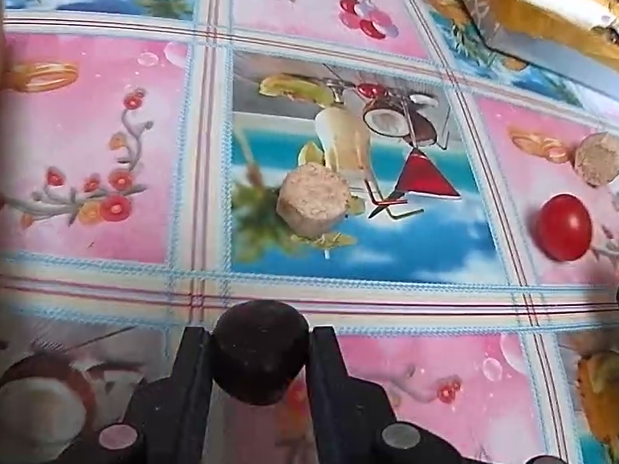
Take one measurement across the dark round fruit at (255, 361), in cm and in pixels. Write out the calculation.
Physical size ≈ 2.6 cm
Endpoints: (248, 402), (268, 300)
Size in the image = √((268 - 248)² + (402 - 300)²) = 104 px
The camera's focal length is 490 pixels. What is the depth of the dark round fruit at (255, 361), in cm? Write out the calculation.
Distance from the camera = focal length × physical size / size in the image = 490 × 2.6 / 104 = 12.2 cm
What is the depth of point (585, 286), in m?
0.211
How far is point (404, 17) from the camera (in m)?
0.316
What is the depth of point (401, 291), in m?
0.187
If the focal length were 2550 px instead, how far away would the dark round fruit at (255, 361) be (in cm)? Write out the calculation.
Distance from the camera = focal length × physical size / size in the image = 2550 × 2.6 / 104 = 63.8 cm
